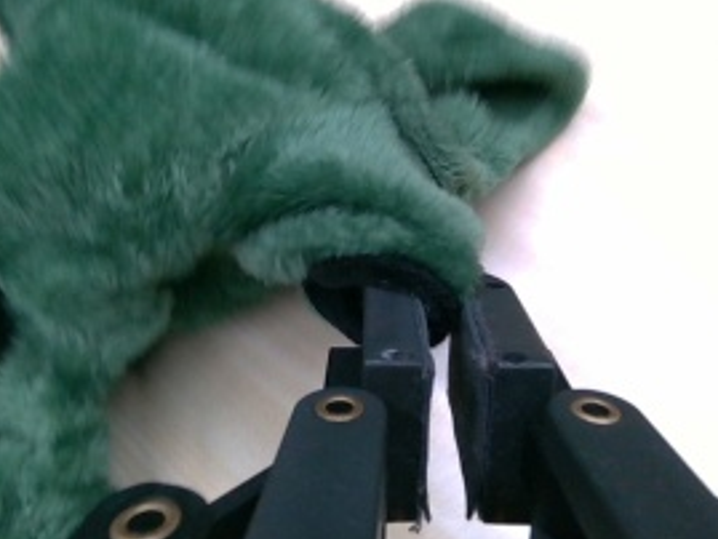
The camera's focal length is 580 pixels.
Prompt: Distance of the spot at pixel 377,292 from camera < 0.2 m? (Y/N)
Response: Y

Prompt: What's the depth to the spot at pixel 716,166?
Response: 0.219 m

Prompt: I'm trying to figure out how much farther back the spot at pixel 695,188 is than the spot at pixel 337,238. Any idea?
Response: 0.119 m

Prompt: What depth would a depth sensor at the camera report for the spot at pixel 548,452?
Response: 0.066 m

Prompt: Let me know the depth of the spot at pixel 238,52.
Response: 0.110 m

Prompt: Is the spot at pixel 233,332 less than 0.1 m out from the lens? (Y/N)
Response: N

